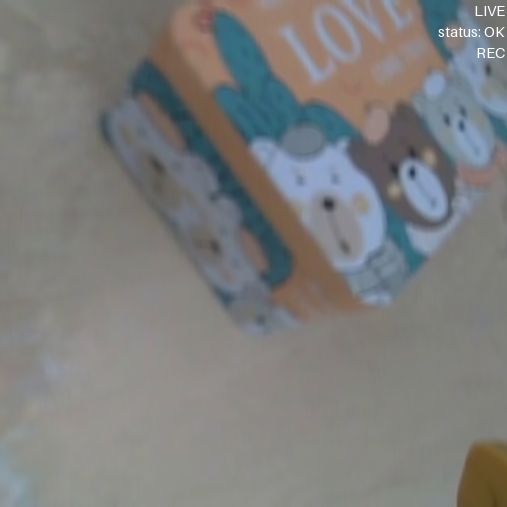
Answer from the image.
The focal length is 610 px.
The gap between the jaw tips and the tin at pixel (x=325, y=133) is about 16.8 cm.
